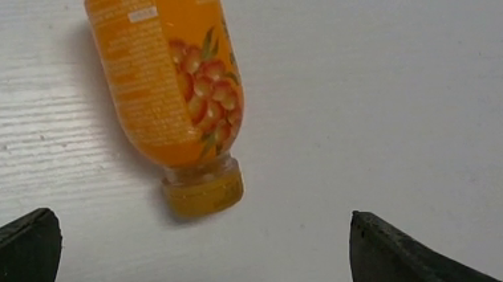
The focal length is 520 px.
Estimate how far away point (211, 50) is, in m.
0.235
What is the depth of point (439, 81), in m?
0.367
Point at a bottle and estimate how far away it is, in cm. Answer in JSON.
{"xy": [158, 20], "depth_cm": 22.3}
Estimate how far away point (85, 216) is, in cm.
27.1
